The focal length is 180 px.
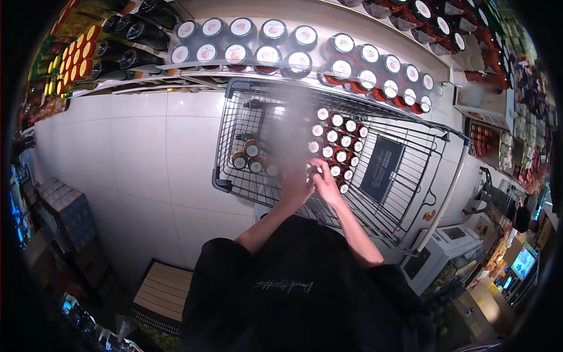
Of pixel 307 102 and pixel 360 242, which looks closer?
pixel 360 242

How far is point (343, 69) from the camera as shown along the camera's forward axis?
1.200 ft

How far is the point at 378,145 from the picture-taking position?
0.727 metres

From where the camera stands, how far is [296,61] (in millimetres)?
347

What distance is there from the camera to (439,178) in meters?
1.488

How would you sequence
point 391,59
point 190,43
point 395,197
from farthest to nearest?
1. point 395,197
2. point 391,59
3. point 190,43

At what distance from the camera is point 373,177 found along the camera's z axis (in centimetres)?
74.6

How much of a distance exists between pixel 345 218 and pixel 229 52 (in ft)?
1.603

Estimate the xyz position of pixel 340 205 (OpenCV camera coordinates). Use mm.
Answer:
(133, 86, 442)

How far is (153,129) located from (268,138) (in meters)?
1.070

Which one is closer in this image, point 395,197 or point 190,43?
point 190,43

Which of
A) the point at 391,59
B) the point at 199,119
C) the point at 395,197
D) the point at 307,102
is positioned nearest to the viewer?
the point at 391,59

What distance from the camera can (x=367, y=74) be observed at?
0.372m

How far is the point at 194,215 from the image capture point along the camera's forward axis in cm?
159.0

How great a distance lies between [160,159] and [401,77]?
5.797ft

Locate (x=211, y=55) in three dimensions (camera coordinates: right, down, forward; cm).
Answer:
(-17.9, -26.9, 32.8)

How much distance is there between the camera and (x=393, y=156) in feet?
2.145

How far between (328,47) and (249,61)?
0.204 meters

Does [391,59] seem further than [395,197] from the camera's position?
No

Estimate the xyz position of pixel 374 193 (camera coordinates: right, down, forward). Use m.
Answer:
(0.382, 0.095, 0.730)

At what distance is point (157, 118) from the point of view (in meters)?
1.221

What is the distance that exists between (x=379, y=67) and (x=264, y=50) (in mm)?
290

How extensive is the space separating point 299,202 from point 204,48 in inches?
17.90
